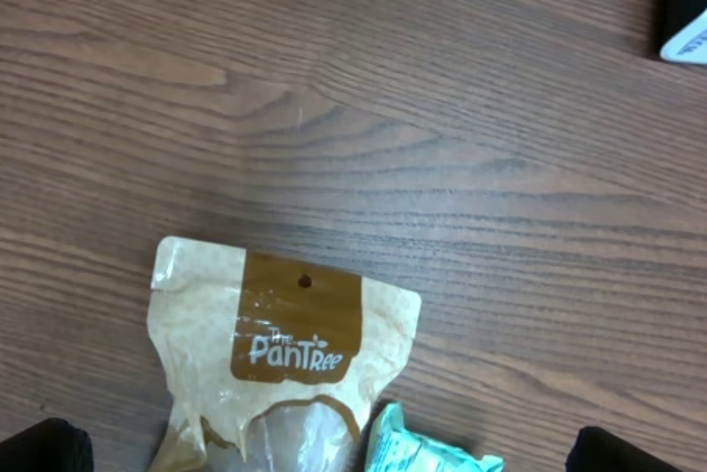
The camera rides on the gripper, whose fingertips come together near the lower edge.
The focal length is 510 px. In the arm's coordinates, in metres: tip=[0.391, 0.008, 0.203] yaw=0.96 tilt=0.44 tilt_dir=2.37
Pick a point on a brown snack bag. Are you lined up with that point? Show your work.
Brown snack bag: pixel (284, 340)
Going straight down, the gripper lands at: (298, 332)
Error right in the image ≈ -0.007 m
Error up in the image ≈ -0.004 m
Image right, in the arm's axes = (cos(yaw), sin(yaw)) = (cos(0.96), sin(0.96)) = (0.574, 0.819)
Image up, in the arm's axes = (-sin(yaw), cos(yaw)) = (-0.819, 0.574)
Move = error right × image right + error up × image up = -0.007 × (0.574, 0.819) + (-0.004) × (-0.819, 0.574) = (-0.001, -0.008) m
New position = tip + move = (0.391, 0.008) + (-0.001, -0.008) = (0.390, 0.000) m
Distance to move = √((-0.001)² + (-0.008)²) = 0.008 m
Lined up (within 0.02 m)? 0.008 < 0.02, so yes
